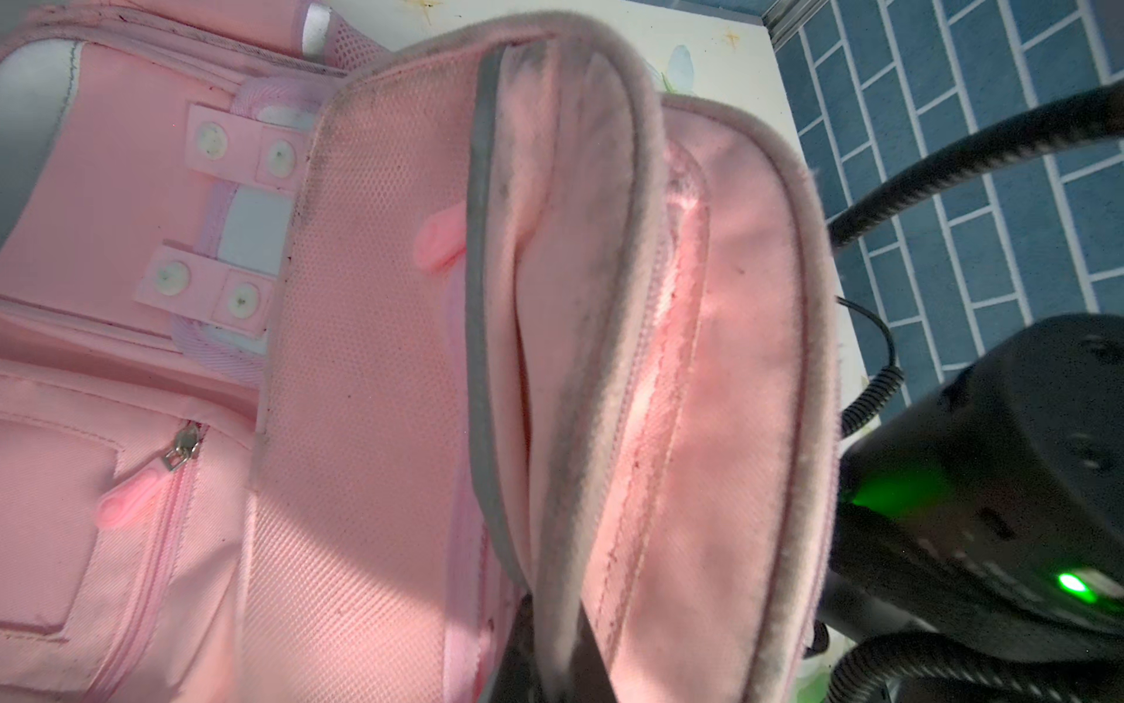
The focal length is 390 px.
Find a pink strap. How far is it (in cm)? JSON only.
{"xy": [208, 291], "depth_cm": 19.5}
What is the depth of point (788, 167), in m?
0.08
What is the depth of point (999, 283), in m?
0.43
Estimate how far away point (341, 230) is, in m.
0.14
